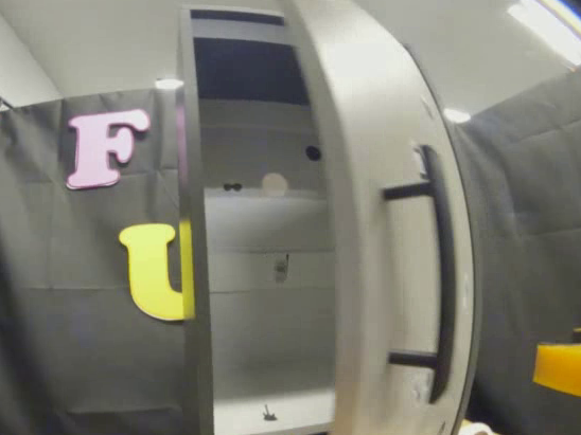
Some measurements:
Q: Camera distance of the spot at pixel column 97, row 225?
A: Roughly 73.2 centimeters from the viewpoint.
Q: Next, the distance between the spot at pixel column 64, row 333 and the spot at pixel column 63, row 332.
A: Looks like 0.4 centimeters.
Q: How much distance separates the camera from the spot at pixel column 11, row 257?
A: The camera is 62.2 centimeters from the spot at pixel column 11, row 257.
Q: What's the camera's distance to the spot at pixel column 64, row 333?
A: Around 60.7 centimeters.
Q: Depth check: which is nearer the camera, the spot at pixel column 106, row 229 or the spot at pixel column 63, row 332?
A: The closer one is the spot at pixel column 63, row 332.
